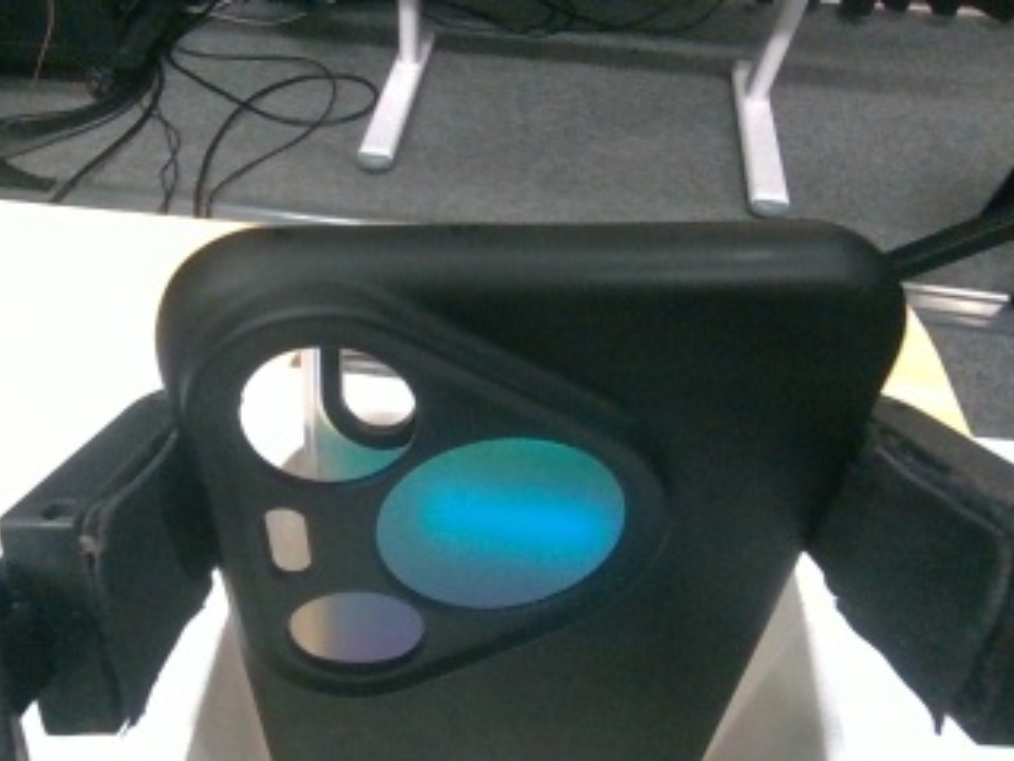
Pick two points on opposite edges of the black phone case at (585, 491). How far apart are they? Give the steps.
Actual span ≈ 7.4 cm
Edge pixels: (206, 496), (833, 489)
Apparent span = √((833 − 206)² + (496 − 489)²) = 627 px
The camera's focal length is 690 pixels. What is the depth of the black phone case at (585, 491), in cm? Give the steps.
Distance from the camera = focal length × actual span / apparent span = 690 × 7.4 / 627 = 8.1 cm
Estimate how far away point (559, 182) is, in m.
1.345
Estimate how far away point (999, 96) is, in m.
1.547
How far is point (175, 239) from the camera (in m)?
0.328
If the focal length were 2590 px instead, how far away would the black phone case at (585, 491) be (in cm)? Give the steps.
Distance from the camera = focal length × actual span / apparent span = 2590 × 7.4 / 627 = 30.6 cm
